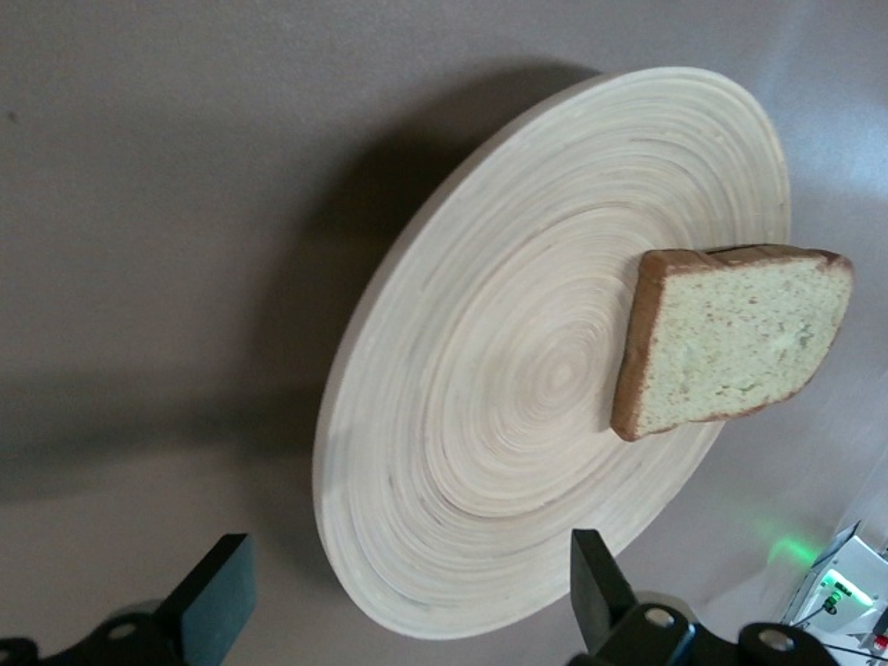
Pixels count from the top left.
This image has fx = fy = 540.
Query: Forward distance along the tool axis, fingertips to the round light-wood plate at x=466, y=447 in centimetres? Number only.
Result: 10.6
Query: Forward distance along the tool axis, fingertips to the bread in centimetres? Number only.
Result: 14.2
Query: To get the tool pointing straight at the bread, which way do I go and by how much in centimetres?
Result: right 16.9, up 5.7
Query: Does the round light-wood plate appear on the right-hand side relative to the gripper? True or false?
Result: True
